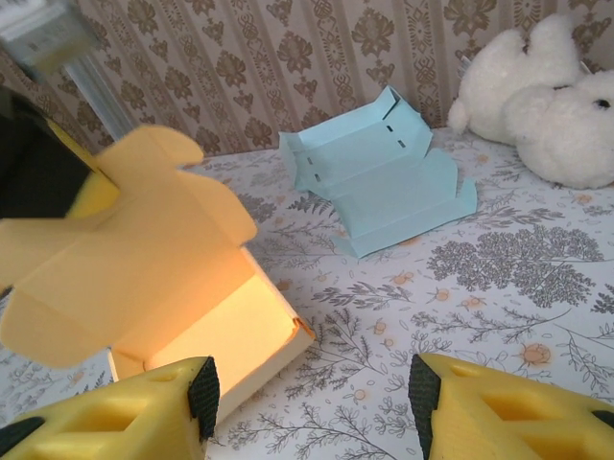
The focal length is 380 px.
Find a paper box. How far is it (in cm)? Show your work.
Position in the image: (152, 278)
Edges: (45, 364), (254, 223)
Size in the image = √((254 - 45)² + (364 - 223)²) = 252 px
True size ≈ 19.6 cm
Depth = focal length × true size / size in the image = 380 × 19.6 / 252 = 29.6 cm
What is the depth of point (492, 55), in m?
0.469
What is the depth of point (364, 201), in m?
0.524
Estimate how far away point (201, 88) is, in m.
0.771
